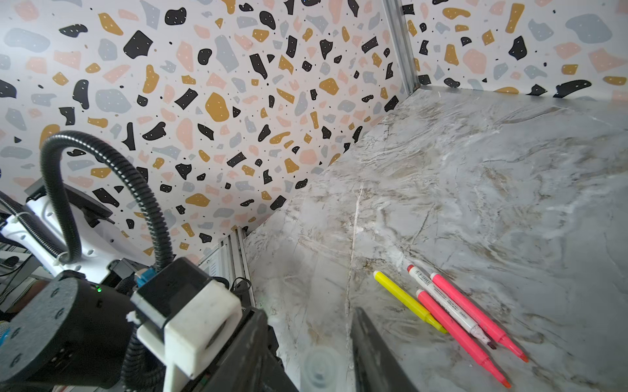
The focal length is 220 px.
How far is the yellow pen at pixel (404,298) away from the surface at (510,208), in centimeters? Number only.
21.4
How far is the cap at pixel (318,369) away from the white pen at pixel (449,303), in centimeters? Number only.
21.9
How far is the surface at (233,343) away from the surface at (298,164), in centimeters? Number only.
58.0
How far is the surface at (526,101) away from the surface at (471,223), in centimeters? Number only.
30.7
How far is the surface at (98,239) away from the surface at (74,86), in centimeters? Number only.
38.4
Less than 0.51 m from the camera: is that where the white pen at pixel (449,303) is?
Yes.
